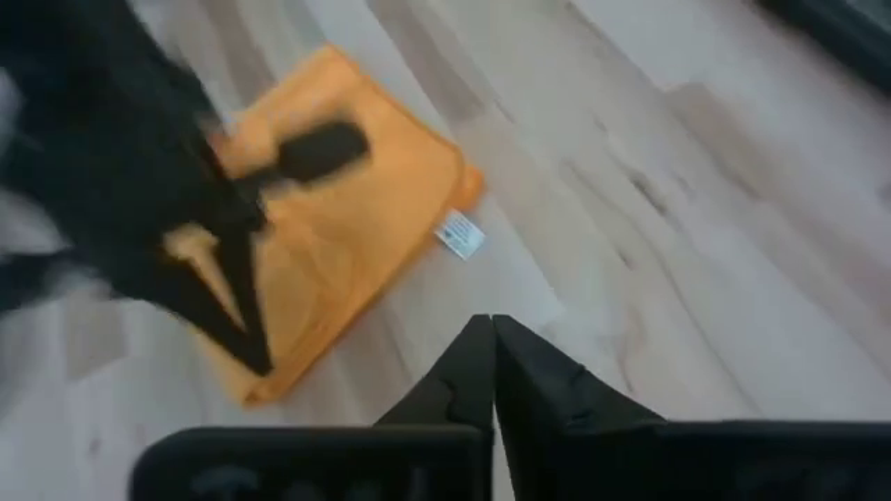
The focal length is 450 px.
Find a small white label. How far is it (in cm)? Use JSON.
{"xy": [460, 234], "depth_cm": 28.9}
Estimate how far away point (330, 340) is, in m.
0.277
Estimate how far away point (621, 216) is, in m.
0.274
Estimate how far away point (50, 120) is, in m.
0.159
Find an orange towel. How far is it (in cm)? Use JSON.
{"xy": [351, 228], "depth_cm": 30.4}
